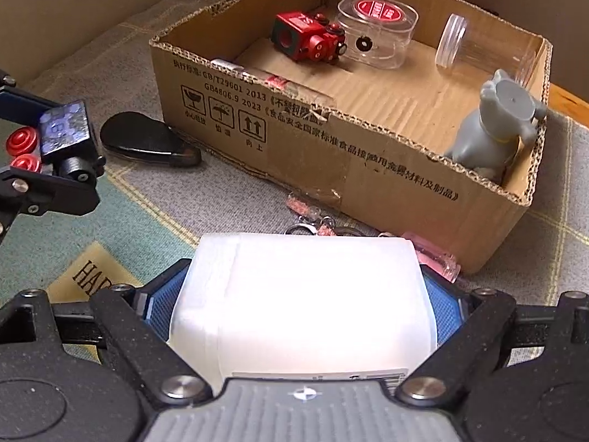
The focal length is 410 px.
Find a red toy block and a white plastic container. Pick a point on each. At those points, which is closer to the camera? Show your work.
Red toy block: at (308, 38), depth ≈ 32.9 cm
White plastic container: at (302, 280), depth ≈ 11.2 cm
Comparison: 11.2 < 32.9
Closer: white plastic container
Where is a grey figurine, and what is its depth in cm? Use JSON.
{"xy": [495, 126], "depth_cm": 22.8}
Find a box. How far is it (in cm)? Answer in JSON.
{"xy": [319, 137], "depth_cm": 22.8}
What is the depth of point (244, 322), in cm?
10.1
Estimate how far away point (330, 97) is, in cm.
31.6
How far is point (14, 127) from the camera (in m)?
0.299
